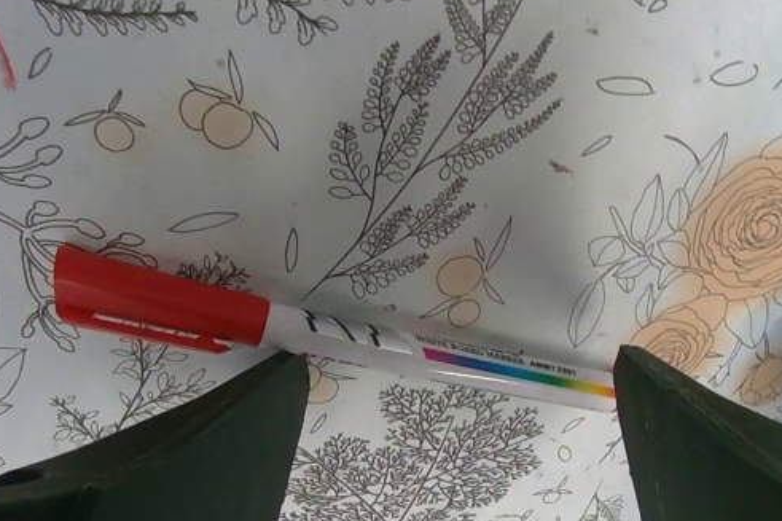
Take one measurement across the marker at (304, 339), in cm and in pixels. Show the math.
Physical size ~ 13.5 cm
Edges: (55, 281), (602, 410)
Size in the image = sqrt((602 - 55)**2 + (410 - 281)**2) = 562 px
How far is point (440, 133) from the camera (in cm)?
12.7
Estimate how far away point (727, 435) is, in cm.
9.3
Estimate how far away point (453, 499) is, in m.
0.191
